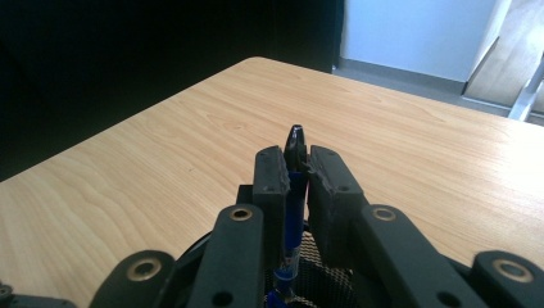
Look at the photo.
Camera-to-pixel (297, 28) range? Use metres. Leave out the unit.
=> 1.444
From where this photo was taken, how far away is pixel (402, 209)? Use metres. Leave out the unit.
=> 0.252
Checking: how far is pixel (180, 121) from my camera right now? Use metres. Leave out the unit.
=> 0.411
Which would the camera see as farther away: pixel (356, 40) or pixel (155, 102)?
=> pixel (356, 40)
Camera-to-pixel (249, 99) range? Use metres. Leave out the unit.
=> 0.440
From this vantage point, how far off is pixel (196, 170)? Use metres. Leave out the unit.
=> 0.323
